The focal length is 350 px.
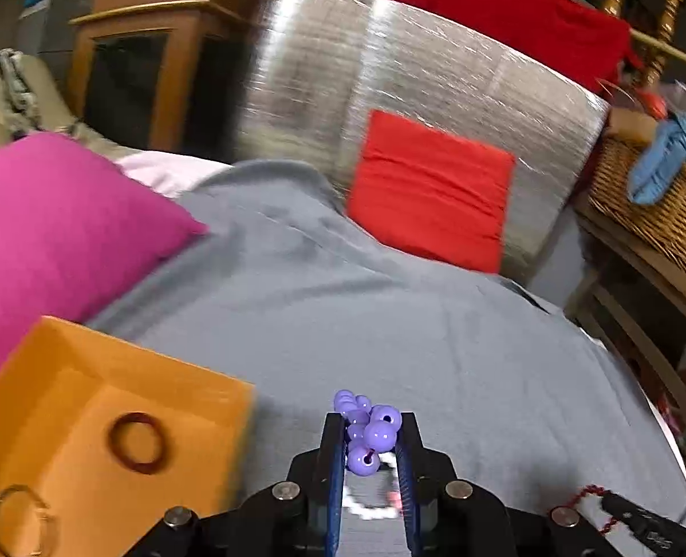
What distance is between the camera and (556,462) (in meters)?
0.288

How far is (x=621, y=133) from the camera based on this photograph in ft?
1.977

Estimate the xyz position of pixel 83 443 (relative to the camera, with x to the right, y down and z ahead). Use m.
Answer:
(-0.200, 0.113, 0.189)

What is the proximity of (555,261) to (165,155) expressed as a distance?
3.754 feet

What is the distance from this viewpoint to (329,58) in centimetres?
80.9

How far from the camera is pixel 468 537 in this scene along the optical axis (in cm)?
5.3

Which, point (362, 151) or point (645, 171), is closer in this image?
point (645, 171)

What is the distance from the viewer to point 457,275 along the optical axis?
661 mm

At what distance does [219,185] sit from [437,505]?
567 mm

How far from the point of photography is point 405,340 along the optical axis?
1.372ft

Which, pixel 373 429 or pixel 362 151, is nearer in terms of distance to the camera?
pixel 373 429

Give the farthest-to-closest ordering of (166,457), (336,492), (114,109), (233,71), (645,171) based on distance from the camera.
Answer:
1. (233,71)
2. (114,109)
3. (645,171)
4. (166,457)
5. (336,492)

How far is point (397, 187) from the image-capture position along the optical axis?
2.631 ft

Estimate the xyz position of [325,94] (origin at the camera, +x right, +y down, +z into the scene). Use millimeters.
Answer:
(-53, -505, 865)

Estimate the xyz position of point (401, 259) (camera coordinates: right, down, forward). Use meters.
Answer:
(0.106, -0.035, 0.635)

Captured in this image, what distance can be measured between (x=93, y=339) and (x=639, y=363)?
1366 mm

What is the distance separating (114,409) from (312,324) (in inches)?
9.32

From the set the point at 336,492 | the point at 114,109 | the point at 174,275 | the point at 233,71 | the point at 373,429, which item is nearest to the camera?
the point at 336,492

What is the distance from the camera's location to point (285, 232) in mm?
522

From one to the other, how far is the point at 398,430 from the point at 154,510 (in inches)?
7.39

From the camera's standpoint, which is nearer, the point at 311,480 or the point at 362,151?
the point at 311,480

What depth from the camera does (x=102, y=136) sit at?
2.409 ft

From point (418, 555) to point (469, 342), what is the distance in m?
0.426
